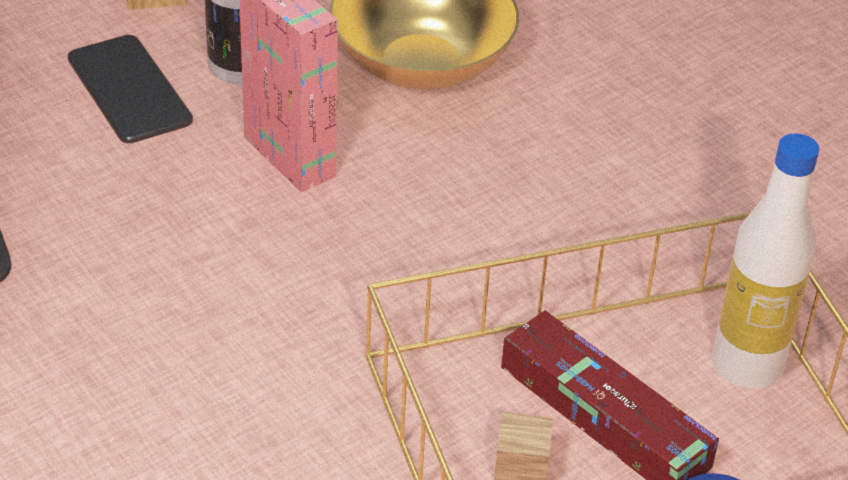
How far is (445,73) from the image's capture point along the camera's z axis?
1.683 meters

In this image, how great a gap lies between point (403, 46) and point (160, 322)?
431mm

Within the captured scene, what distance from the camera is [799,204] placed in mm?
1366

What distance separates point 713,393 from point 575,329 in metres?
0.127

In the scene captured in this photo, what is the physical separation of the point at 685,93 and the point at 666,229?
30.5 centimetres

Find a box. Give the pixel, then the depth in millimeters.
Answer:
(607, 401), 1414 millimeters

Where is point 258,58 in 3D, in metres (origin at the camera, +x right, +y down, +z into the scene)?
(-0.145, -0.159, 1.594)

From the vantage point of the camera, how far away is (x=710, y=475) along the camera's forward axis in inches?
54.59

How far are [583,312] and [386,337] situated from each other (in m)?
0.206

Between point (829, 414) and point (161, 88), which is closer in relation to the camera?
point (829, 414)

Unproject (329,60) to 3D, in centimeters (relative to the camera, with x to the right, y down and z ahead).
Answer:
(-8.0, -15.3, 155.3)

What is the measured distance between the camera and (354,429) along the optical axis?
1.431 metres

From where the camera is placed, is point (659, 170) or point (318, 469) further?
point (659, 170)

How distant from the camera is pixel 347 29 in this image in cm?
176.5

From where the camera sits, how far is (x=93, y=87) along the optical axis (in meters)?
1.716

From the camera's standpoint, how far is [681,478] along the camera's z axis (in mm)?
1380

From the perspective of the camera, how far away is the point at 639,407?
1.411 m

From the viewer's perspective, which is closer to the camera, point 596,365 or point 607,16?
point 596,365

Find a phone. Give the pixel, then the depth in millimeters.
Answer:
[129, 89], 1716 millimeters
